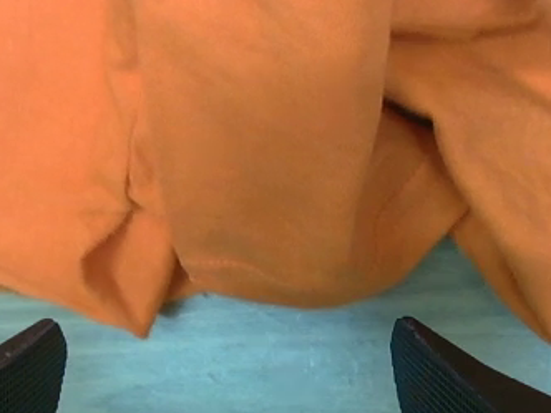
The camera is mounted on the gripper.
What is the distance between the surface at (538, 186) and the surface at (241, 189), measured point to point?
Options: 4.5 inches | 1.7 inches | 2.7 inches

2.7 inches

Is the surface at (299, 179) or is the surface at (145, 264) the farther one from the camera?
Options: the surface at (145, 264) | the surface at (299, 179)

the surface at (145, 264)

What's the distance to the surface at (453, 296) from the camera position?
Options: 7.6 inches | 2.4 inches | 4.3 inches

7.6 inches

